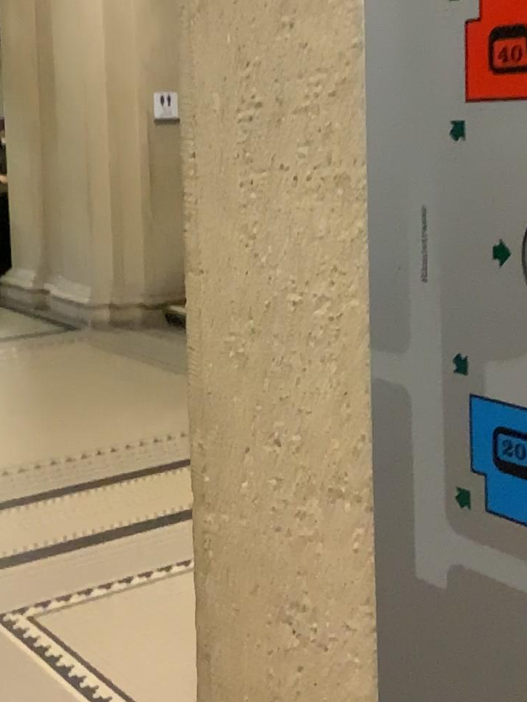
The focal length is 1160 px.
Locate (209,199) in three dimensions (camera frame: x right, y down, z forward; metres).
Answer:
(-0.03, -0.10, 0.73)

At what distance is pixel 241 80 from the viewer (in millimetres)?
681

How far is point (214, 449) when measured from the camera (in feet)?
2.50

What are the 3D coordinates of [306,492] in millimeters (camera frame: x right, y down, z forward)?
(26, 82, 696)

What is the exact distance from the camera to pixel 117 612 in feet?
12.7

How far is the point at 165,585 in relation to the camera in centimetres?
404

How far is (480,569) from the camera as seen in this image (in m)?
0.56

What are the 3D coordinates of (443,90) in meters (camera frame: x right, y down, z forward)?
(0.08, -0.12, 0.54)

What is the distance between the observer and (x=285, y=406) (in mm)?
700

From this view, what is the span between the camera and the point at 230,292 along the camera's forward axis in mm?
722

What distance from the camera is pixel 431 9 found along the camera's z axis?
1.75 feet

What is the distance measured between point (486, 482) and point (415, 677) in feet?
0.42

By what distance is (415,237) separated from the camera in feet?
1.85
